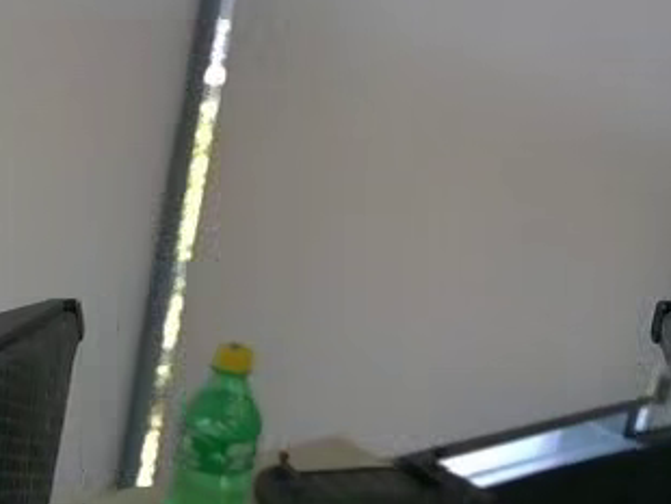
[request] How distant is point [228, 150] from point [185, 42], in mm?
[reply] It comes to 118 mm.
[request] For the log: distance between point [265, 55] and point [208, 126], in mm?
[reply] approx 91 mm
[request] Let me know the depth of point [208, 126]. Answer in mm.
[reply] Looks like 843 mm.
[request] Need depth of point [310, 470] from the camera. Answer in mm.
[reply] It's about 817 mm away.
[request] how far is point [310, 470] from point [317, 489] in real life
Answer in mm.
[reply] roughly 60 mm
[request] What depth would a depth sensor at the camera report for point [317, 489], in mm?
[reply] Maybe 758 mm.
